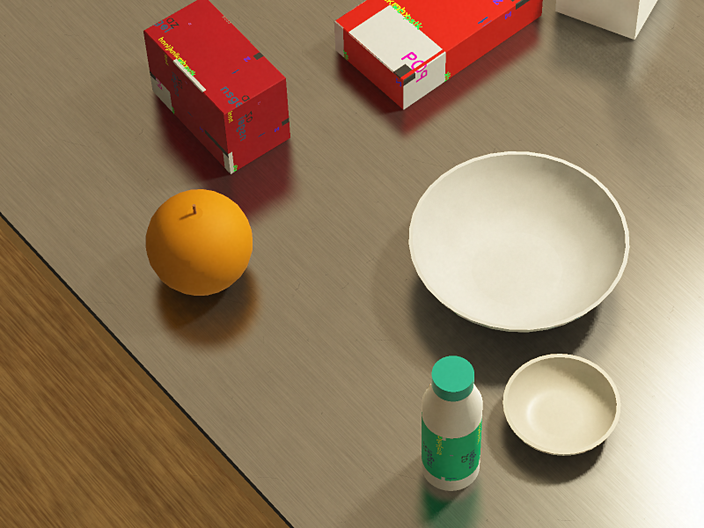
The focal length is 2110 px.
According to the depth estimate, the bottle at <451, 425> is 1.50 metres from the camera.
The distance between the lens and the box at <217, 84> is 1.71 metres.
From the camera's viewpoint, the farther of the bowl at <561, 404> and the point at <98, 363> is the point at <98, 363>.
